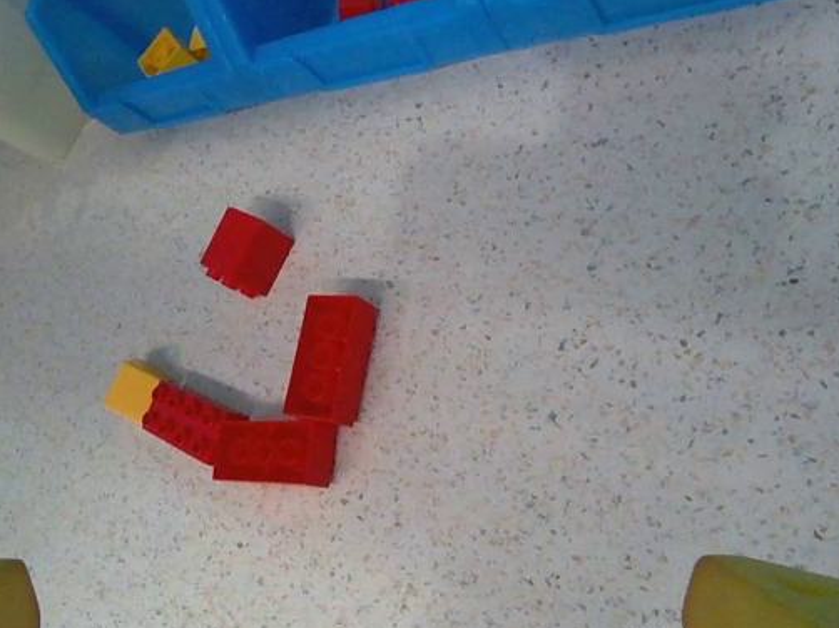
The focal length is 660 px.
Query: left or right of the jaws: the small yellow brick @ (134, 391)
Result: Left!
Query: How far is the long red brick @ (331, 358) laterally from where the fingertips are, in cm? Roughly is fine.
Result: Just about 1 centimetre left.
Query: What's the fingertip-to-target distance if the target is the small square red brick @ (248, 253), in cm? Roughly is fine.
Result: roughly 30 centimetres
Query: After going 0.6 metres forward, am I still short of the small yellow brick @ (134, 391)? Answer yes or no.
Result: no
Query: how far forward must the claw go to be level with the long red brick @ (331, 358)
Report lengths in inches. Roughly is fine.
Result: 9 inches in the pointing direction.
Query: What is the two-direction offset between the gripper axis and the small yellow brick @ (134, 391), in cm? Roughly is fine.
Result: It's 13 centimetres left and 13 centimetres down in the gripper's frame.
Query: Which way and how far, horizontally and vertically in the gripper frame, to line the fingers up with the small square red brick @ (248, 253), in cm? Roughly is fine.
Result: Shift 6 centimetres left and 4 centimetres down.
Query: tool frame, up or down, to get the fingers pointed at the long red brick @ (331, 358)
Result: In the gripper frame, pointing straight at the long red brick @ (331, 358) requires the gripper to move down.
